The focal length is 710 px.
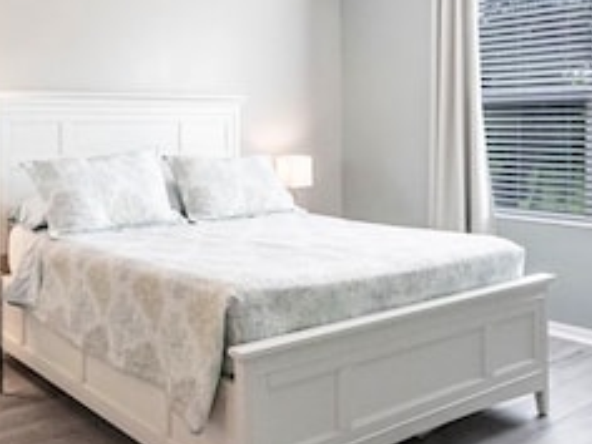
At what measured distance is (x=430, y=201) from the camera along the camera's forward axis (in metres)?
4.70

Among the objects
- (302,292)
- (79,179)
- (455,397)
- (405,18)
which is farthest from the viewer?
(405,18)

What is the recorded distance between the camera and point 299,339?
225 cm

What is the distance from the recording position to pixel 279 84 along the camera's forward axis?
4.98 m

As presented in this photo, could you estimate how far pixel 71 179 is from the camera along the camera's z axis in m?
3.34

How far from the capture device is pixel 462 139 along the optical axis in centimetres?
447

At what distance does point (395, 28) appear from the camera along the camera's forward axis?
4934mm

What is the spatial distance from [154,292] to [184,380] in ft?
1.11

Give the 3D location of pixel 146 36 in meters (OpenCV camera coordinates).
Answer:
(-0.92, -1.15, 4.20)

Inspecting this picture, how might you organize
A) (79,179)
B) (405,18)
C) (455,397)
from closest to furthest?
(455,397)
(79,179)
(405,18)

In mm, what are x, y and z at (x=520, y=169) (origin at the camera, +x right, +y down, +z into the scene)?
(1374, -348, 4475)

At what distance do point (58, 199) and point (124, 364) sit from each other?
1.02 metres

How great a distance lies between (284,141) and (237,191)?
131cm

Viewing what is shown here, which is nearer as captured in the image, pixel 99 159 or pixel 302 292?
pixel 302 292

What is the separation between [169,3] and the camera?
4.29 metres

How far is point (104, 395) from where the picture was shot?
9.21ft

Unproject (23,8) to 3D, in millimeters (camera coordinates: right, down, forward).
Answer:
(-1488, -1166, 3669)

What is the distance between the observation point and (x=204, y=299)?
7.40 ft

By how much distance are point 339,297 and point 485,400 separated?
89 centimetres

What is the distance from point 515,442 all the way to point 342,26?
3356mm

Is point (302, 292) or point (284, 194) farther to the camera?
point (284, 194)

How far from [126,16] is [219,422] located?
2.72 meters

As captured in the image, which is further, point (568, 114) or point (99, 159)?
point (568, 114)
